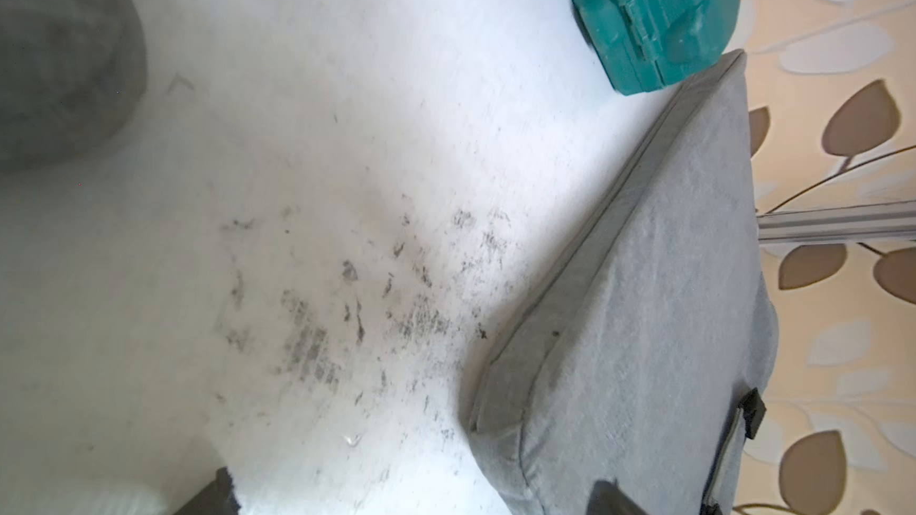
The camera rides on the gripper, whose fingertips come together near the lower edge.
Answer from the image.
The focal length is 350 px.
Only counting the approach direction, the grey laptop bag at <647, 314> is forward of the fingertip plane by 0.11 metres.
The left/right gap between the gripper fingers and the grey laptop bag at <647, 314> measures 0.13 metres right.
